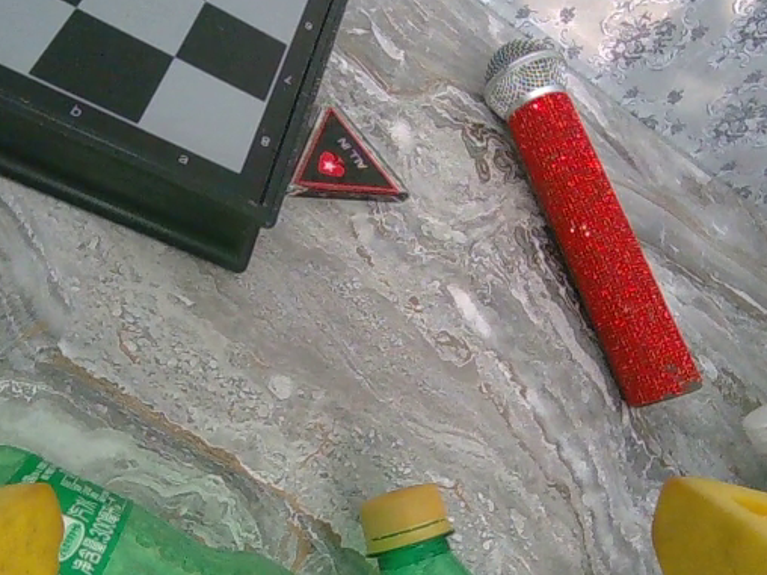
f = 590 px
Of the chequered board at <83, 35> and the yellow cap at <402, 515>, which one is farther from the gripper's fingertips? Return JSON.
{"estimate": "chequered board"}

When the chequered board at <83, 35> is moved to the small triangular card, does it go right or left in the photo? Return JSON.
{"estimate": "right"}

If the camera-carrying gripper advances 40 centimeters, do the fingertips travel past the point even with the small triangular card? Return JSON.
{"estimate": true}

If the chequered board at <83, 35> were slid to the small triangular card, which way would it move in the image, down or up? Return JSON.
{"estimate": "down"}

